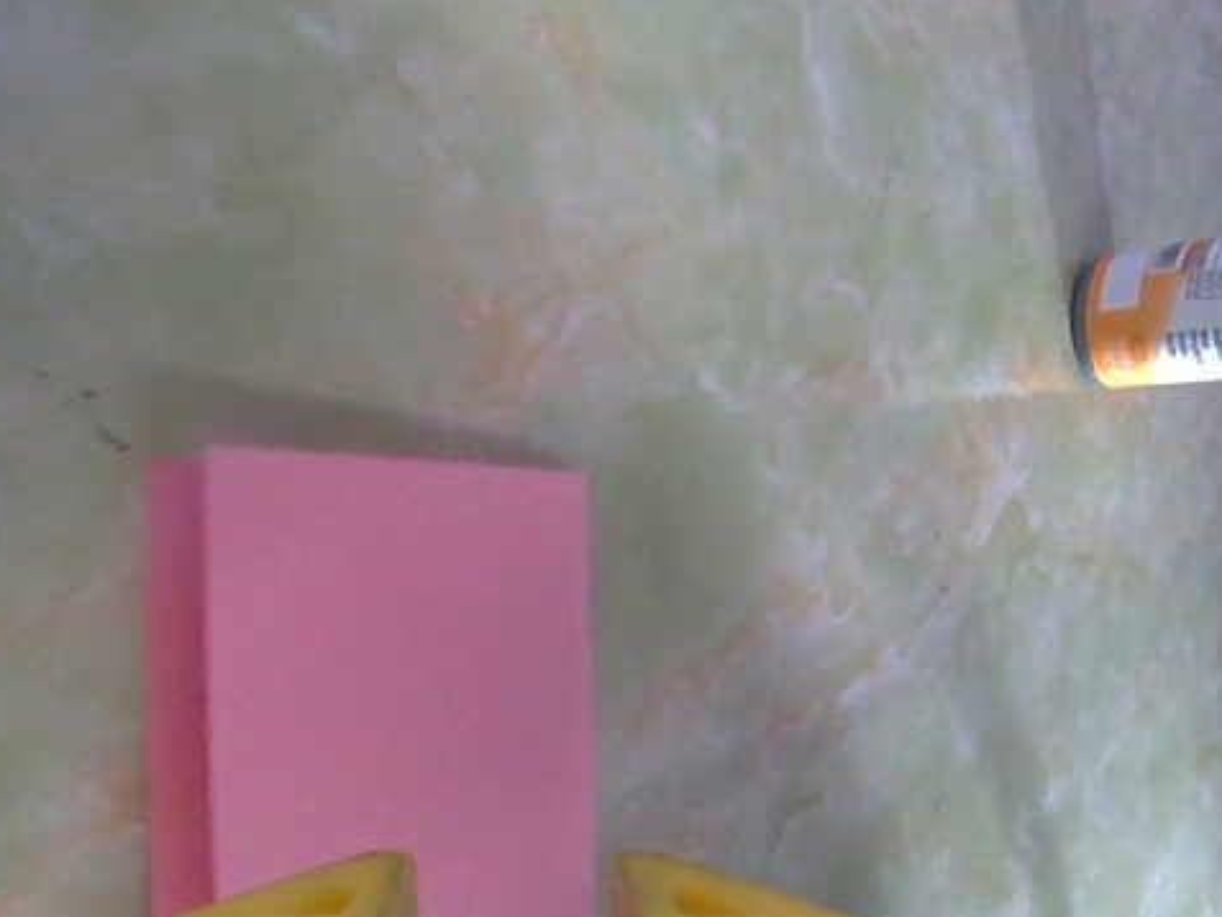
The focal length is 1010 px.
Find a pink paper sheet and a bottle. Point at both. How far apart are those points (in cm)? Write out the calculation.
Pink paper sheet: pixel (393, 603), depth ~ 19.4 cm
Bottle: pixel (1202, 308), depth ~ 35.9 cm
Gap in the image plane ~ 28.9 cm
Depth gap = 35.9 - 19.4 = 16.5 cm
Straight-line distance = sqrt(gap in the image plane**2 + depth gap**2) = sqrt(28.9**2 + 16.5**2) = 33.3 cm
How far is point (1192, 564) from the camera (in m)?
0.486
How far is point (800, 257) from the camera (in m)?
0.282
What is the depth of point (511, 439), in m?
0.217
